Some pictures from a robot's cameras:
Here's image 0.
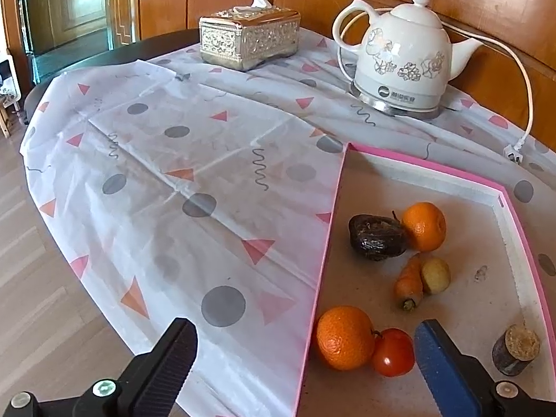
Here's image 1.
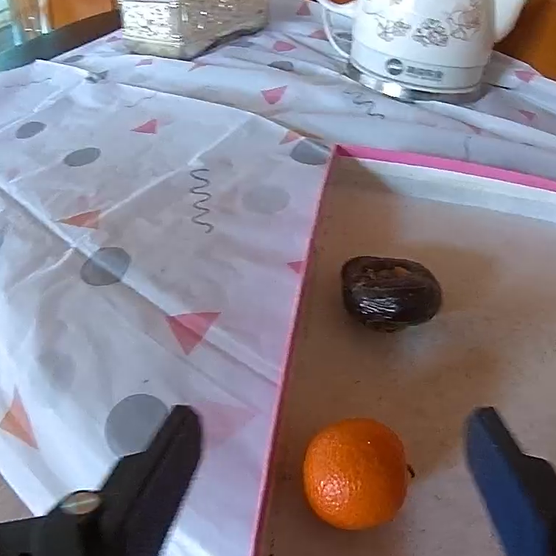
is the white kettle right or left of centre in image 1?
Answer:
right
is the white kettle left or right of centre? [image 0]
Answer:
right
